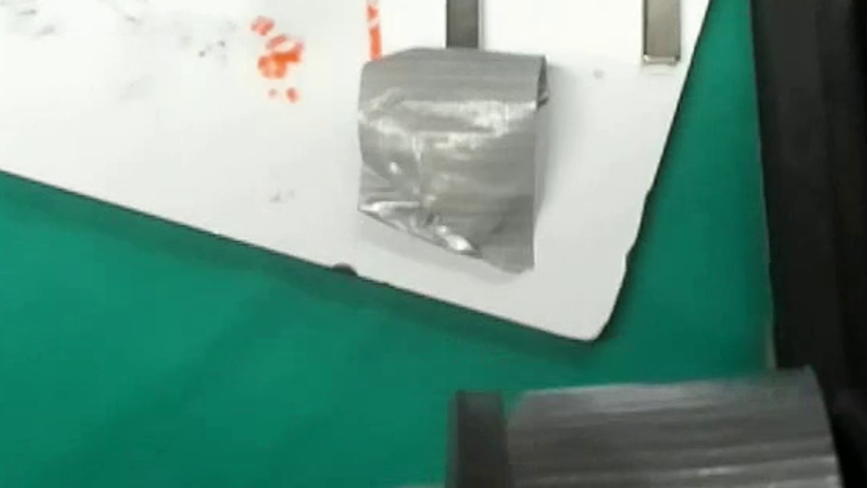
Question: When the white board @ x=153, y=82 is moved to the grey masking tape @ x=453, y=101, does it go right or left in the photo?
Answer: Right

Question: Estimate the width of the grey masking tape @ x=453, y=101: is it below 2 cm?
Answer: No

